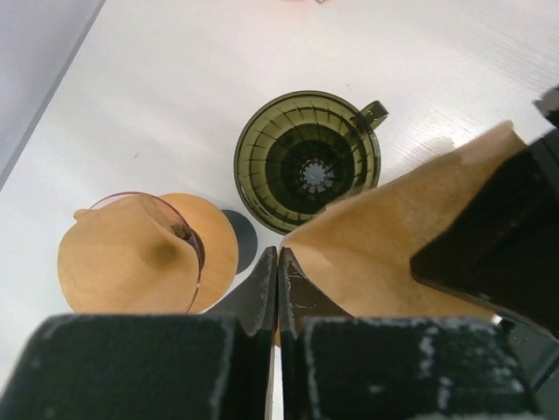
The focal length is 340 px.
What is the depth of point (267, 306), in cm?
8.4
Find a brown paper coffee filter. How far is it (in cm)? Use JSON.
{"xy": [125, 262], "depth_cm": 30.9}
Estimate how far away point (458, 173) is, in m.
0.153
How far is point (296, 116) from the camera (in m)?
0.264
